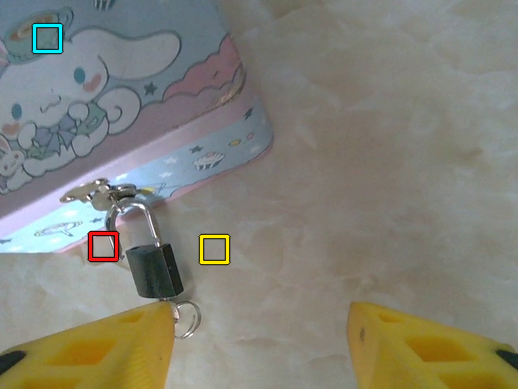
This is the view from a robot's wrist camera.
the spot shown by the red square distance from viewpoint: 21 centimetres.
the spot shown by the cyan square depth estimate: 14 centimetres.
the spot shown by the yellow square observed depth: 19 centimetres.
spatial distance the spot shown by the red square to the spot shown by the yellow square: 8 centimetres.
